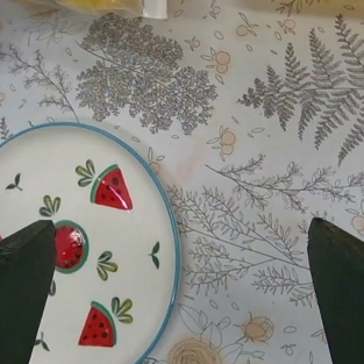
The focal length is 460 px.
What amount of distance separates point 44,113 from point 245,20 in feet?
0.597

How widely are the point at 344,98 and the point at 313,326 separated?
0.499ft

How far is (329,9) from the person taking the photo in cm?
30.8

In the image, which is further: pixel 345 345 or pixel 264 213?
pixel 264 213

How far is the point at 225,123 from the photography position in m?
0.330

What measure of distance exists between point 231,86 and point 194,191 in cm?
8.0

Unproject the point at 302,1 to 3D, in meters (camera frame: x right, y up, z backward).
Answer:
(0.084, 0.126, -0.315)

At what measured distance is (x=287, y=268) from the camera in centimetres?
30.9

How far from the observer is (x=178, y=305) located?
334 millimetres

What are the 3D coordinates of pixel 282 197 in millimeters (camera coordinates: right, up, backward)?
(68, -10, -313)

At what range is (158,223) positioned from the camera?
0.334m

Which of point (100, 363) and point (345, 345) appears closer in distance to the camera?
point (345, 345)

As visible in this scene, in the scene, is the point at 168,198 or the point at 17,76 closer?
the point at 168,198

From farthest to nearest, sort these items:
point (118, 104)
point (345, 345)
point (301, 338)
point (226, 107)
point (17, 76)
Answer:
1. point (17, 76)
2. point (118, 104)
3. point (226, 107)
4. point (301, 338)
5. point (345, 345)

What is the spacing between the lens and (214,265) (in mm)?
326

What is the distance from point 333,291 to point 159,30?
0.277m

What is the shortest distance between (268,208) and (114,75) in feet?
0.528

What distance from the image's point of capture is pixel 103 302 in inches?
13.62

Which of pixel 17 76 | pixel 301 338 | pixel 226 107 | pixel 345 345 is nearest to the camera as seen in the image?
pixel 345 345

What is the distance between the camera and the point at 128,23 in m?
0.363

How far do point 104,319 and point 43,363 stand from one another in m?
0.065

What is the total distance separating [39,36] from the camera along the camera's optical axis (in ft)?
1.284

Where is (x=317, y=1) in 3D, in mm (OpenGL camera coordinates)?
(94, 124, -311)
